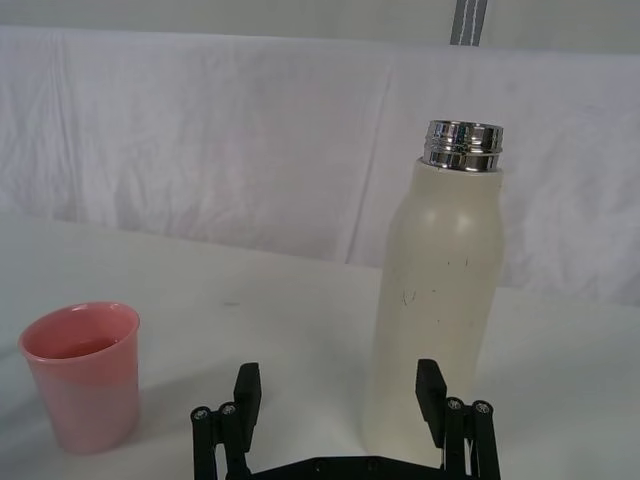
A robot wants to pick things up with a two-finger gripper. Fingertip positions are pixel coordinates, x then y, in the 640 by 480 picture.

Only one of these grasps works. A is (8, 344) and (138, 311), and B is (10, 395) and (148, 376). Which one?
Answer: B

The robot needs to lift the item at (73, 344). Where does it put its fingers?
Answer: [[6, 384], [157, 342]]

